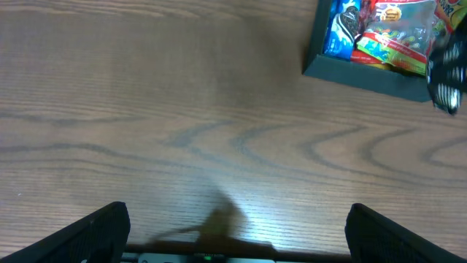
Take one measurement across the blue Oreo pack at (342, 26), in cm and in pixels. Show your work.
Physical size ≈ 4.0 cm
Opposite edges: (328, 24), (358, 30)
Apparent size = sqrt((358 - 328)^2 + (30 - 24)^2) = 31 px
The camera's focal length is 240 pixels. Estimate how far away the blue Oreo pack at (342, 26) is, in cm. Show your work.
Depth = focal length * physical size / apparent size = 240 * 4.0 / 31 = 31.0 cm
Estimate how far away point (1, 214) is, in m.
0.378
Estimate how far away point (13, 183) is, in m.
0.383
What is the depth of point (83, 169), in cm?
38.5
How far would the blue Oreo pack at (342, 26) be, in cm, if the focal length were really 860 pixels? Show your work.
Depth = focal length * physical size / apparent size = 860 * 4.0 / 31 = 111.0 cm
